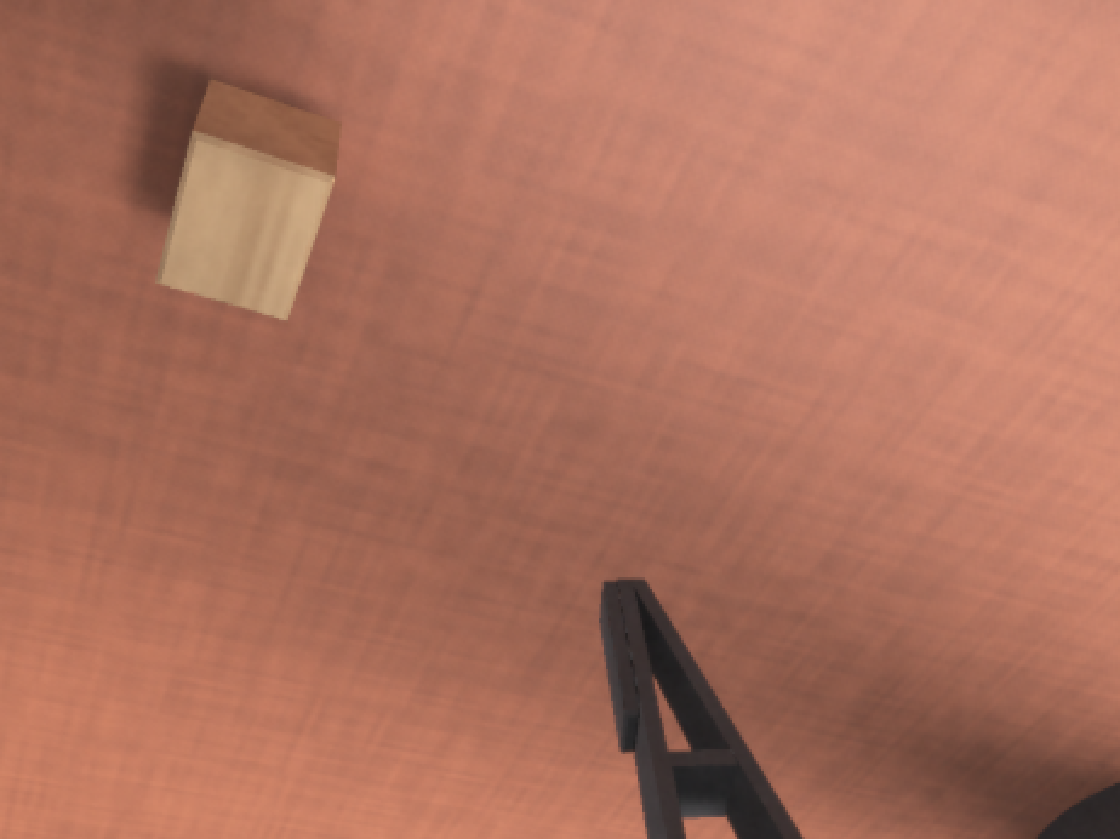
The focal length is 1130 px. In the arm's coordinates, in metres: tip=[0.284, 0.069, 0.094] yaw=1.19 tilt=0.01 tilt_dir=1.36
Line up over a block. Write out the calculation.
Block: pixel (250, 200)
Spot straight below the gripper: (337, 167)
Error right in the picture ≈ -0.013 m
Error up in the picture ≈ 0.006 m, after correcting for the viewing angle (in raw pixels, the point is below the landing spot)
Picture right, in the arm's axes = (cos(yaw), sin(yaw)) = (cos(1.19), sin(1.19)) = (0.372, 0.928)
Picture up, in the arm's axes = (-sin(yaw), cos(yaw)) = (-0.928, 0.372)
Move = error right × picture right + error up × picture up = -0.013 × (0.372, 0.928) + 0.006 × (-0.928, 0.372) = (-0.010, -0.010) m
Target = tip + move = (0.284, 0.069) + (-0.010, -0.010) = (0.274, 0.059) m
Length of the move = √((-0.010)² + (-0.010)²) = 0.014 m
Lined up before moving (within 0.02 m)? 0.014 < 0.02, so yes
